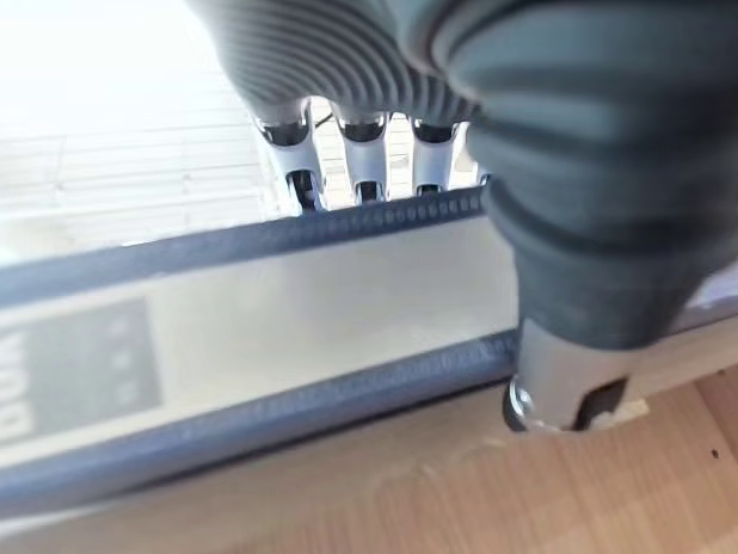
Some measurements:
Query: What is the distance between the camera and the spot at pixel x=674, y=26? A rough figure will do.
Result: about 0.04 m
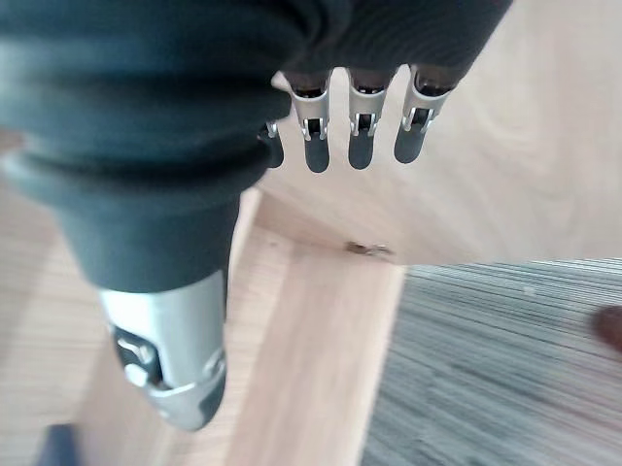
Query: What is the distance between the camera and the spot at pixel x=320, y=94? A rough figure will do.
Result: about 0.14 m
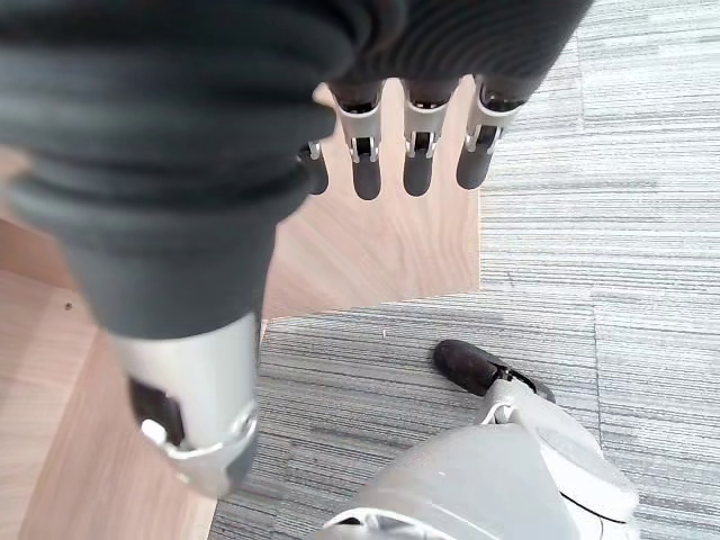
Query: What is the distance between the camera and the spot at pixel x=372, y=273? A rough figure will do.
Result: about 0.53 m
